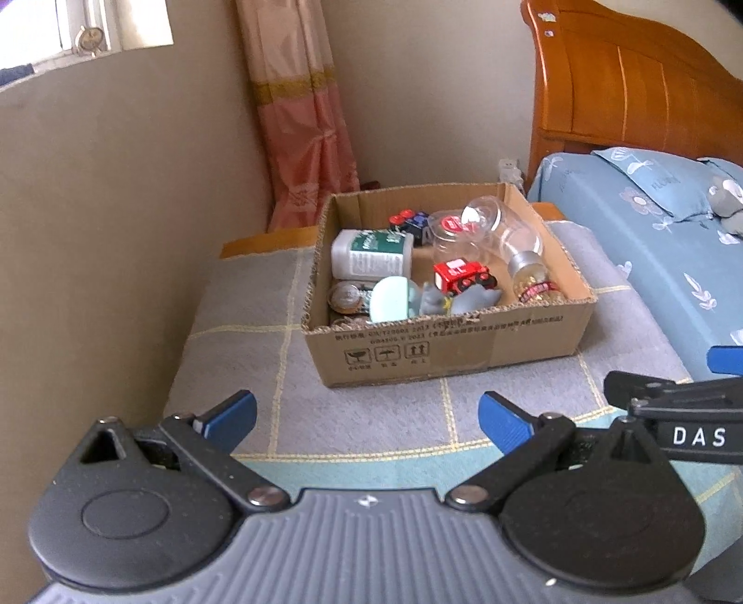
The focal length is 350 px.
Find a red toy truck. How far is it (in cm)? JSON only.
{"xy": [461, 277], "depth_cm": 33.2}
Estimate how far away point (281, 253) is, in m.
0.470
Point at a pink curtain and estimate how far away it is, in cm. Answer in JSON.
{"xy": [301, 116], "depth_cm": 79.2}
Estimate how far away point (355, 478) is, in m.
0.251
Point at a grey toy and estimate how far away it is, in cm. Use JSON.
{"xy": [460, 299], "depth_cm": 30.1}
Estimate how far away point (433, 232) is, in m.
0.381
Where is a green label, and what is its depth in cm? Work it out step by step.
Location: (372, 253)
Edge pixels: (348, 253), (404, 255)
Span in pixels = √((404 - 348)² + (255 - 253)²) = 56 px
True span ≈ 5.7 cm
Depth = focal length × true span / span in pixels = 350 × 5.7 / 56 = 35.6 cm
